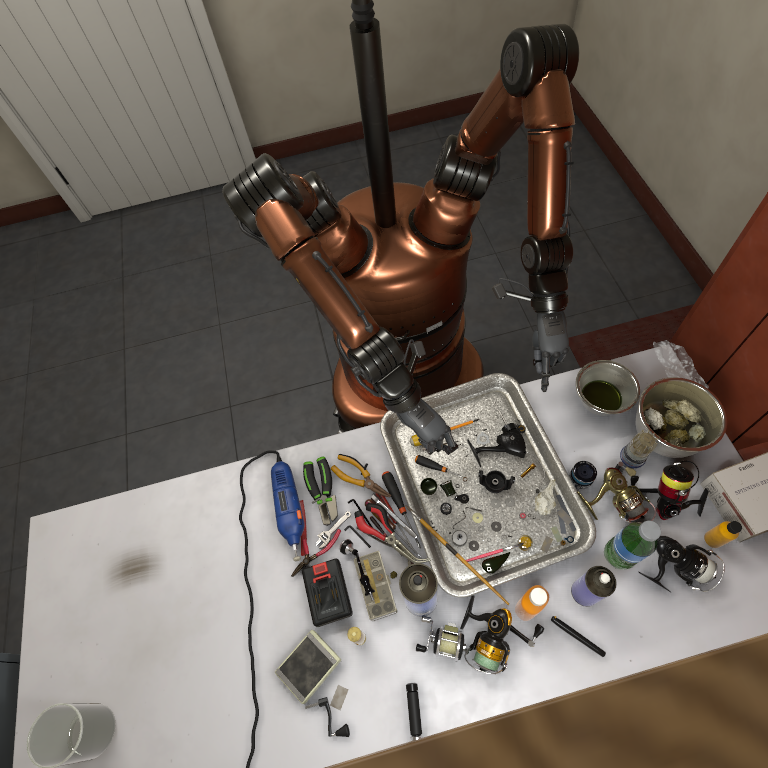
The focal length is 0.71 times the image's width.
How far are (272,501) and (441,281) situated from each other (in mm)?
613

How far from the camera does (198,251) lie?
2508mm

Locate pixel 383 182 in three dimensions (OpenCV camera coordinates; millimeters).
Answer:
(-1, -434, 1190)

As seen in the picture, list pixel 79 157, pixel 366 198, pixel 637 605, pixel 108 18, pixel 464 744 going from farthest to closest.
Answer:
pixel 79 157 > pixel 108 18 > pixel 366 198 > pixel 637 605 > pixel 464 744

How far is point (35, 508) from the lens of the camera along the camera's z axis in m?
1.96

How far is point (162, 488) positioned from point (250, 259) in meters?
1.52

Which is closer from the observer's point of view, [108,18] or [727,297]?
[727,297]

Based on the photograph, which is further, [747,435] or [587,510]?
[747,435]

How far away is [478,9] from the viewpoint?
7.929ft

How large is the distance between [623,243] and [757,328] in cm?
137.1

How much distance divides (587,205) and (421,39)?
1.05 meters

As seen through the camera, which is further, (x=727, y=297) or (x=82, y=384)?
(x=82, y=384)

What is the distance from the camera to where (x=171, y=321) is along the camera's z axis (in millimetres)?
2322

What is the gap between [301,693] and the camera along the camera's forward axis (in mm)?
928

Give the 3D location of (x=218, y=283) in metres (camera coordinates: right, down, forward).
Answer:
(-0.721, -0.438, 2.404)

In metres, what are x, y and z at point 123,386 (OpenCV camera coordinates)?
(-1.029, 0.010, 2.181)

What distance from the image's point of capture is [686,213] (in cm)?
215.8

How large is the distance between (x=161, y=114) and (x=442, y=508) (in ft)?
7.10

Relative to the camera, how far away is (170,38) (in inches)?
83.30

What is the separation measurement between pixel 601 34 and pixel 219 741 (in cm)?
284.6

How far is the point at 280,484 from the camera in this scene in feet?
3.58

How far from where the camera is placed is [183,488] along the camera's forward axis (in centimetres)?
115.1

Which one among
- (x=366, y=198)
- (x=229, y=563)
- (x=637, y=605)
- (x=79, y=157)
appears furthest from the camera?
(x=79, y=157)
